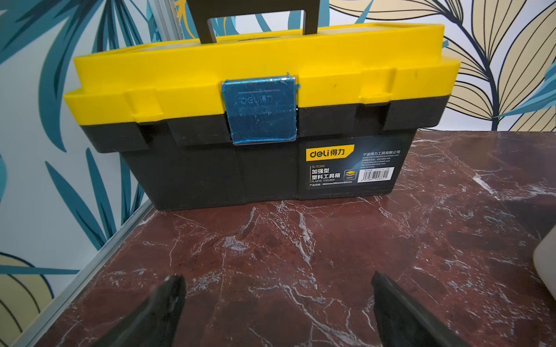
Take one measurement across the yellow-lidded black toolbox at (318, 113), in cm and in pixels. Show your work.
Actual size ≈ 33.8 cm
Opposite edges: (86, 134), (446, 102)
Apparent size = √((446 − 86)² + (134 − 102)²) = 361 px
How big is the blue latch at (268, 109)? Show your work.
Actual size ≈ 6.3 cm
Opposite edges: (226, 113), (296, 107)
Apparent size = √((296 − 226)² + (113 − 107)²) = 70 px
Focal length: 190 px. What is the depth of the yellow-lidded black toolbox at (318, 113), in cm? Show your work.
Depth = focal length × actual size / apparent size = 190 × 33.8 / 361 = 17.8 cm
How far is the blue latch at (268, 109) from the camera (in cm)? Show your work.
Depth = focal length × actual size / apparent size = 190 × 6.3 / 70 = 17.1 cm
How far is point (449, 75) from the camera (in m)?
0.167
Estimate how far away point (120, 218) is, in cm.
32.3
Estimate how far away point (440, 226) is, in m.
0.227
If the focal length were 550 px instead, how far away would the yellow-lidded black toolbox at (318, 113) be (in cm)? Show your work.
Depth = focal length × actual size / apparent size = 550 × 33.8 / 361 = 51.5 cm
